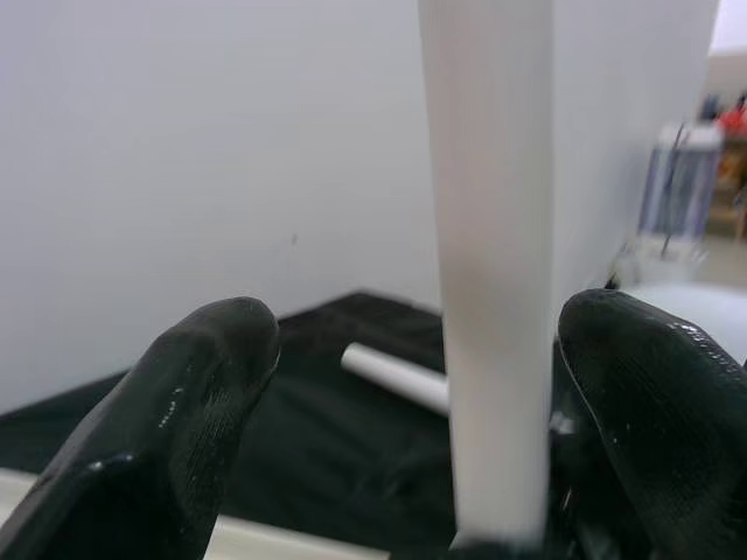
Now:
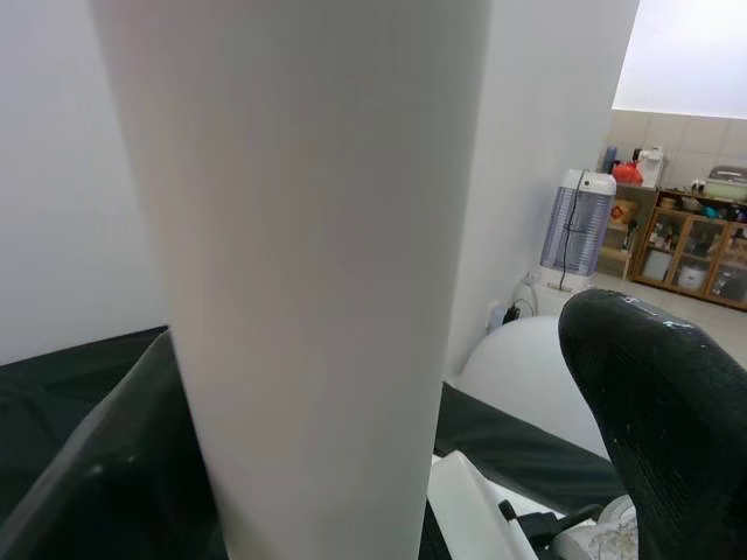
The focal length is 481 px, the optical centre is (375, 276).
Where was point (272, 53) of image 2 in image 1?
out of view
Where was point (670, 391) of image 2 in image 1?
on the gripper
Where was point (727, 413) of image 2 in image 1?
on the gripper
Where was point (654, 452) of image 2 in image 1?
on the gripper
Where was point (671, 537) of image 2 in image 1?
on the gripper
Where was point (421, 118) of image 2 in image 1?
out of view
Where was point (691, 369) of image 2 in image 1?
on the gripper
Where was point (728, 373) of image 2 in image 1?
on the gripper
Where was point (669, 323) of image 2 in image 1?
on the gripper
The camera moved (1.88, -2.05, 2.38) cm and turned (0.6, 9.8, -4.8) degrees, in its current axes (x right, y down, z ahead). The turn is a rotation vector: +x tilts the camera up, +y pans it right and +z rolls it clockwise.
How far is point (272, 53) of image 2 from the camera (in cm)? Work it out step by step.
Match in image 1: out of view, so can't triangulate
Depth ≈ 4.2 cm
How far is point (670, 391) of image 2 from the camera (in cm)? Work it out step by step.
Match in image 1: it moves with the camera, so can't triangulate
Depth ≈ 6.8 cm
